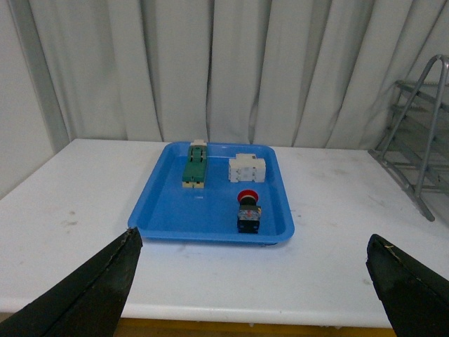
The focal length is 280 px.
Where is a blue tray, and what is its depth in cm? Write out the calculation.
Position in the image: (170, 212)
Edge pixels: (144, 189), (285, 196)
Span in pixels = sqrt((285 - 144)^2 + (196 - 189)^2) = 141 px
Physical span: about 26.0 cm
Depth = focal length * physical span / span in pixels = 280 * 26.0 / 141 = 51.6 cm
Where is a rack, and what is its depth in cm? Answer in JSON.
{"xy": [414, 152], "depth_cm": 59.8}
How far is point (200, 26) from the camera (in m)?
0.578
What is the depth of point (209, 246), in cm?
44.6
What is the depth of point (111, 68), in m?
0.633
